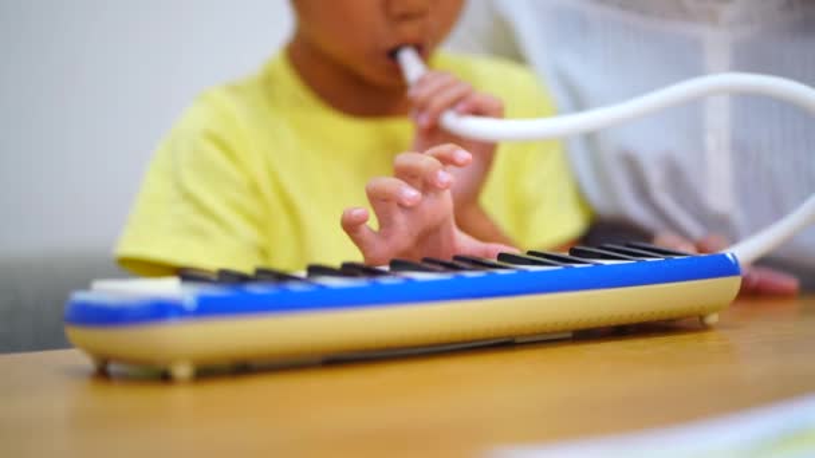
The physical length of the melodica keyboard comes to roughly 0.322 meters.
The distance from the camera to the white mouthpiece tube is 0.910 meters.
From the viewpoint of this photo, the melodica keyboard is 0.745 meters away.
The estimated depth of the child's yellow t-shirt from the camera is 1.251 meters.
